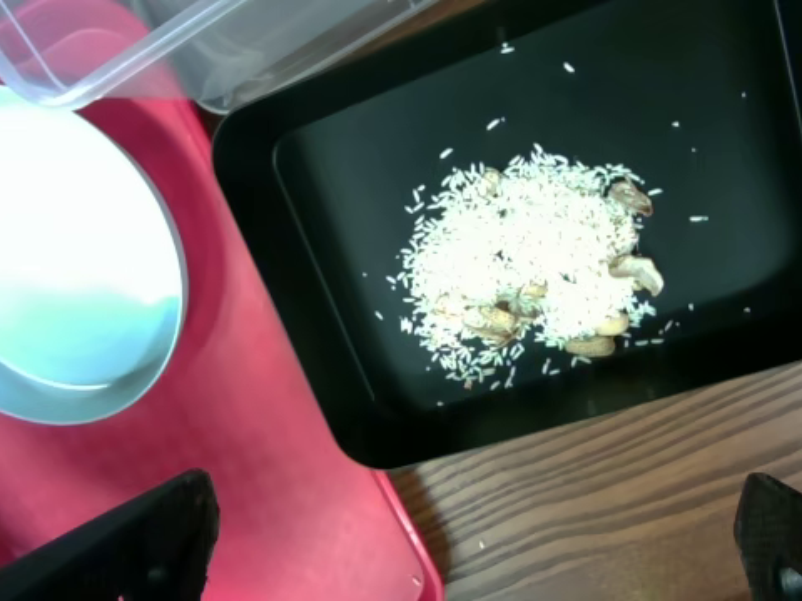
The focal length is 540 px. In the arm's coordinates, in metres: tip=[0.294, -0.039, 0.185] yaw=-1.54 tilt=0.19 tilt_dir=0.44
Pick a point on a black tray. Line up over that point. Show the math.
Black tray: pixel (739, 67)
Going straight down, the gripper lands at: (507, 276)
Error right in the image ≈ 0.103 m
Error up in the image ≈ 0.099 m
Image right, in the arm's axes = (cos(yaw), sin(yaw)) = (cos(-1.54), sin(-1.54)) = (0.031, -1.000)
Image up, in the arm's axes = (-sin(yaw), cos(yaw)) = (1.000, 0.031)
Move = error right × image right + error up × image up = 0.103 × (0.031, -1.000) + 0.099 × (1.000, 0.031) = (0.102, -0.100) m
New position = tip + move = (0.294, -0.039) + (0.102, -0.100) = (0.396, -0.139) m
Length of the move = √(0.102² + (-0.100)²) = 0.143 m
Lined up already (within 0.02 m)? 0.143 ≥ 0.02, so no
